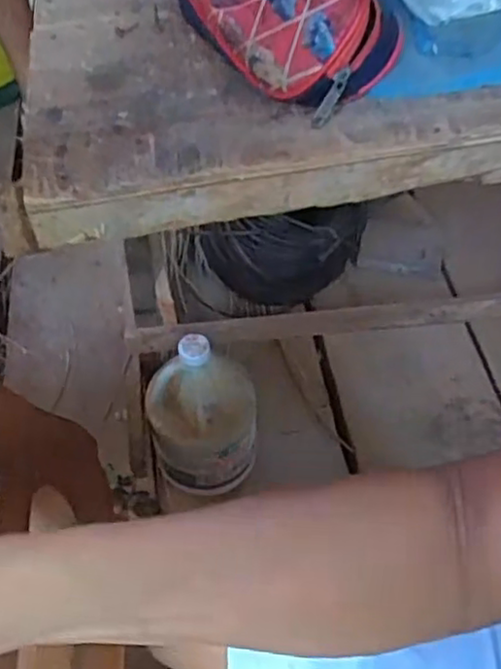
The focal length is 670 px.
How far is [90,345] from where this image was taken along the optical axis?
1.149m

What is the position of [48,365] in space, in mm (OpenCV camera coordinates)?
(-363, 55, 1167)

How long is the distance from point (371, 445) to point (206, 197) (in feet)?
2.401

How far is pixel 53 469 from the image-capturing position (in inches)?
16.78

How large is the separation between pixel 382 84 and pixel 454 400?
76.2 centimetres

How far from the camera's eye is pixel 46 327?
1200 mm

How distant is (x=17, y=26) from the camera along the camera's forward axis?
1388 millimetres

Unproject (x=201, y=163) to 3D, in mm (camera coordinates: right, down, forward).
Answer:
(-33, -112, 438)

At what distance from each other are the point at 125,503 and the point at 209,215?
24.0 cm

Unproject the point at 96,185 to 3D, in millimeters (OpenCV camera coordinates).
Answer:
(-102, -98, 432)

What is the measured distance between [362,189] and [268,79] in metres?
0.099

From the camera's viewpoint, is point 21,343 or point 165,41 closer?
point 165,41

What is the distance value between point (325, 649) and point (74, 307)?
1.007m

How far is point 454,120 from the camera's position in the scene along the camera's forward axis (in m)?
0.458

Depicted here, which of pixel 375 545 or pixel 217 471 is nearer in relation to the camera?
pixel 375 545

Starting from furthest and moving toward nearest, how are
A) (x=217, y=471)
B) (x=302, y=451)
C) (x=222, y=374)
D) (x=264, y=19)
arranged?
(x=302, y=451)
(x=217, y=471)
(x=222, y=374)
(x=264, y=19)

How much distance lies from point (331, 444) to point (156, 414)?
33.1 centimetres

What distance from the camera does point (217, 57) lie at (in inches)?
19.52

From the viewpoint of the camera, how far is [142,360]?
93.8 cm

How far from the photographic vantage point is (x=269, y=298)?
1.222 m

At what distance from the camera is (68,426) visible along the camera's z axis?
45.5 centimetres

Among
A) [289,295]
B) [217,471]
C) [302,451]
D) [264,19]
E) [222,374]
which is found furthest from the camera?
[289,295]

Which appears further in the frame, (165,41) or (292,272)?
(292,272)
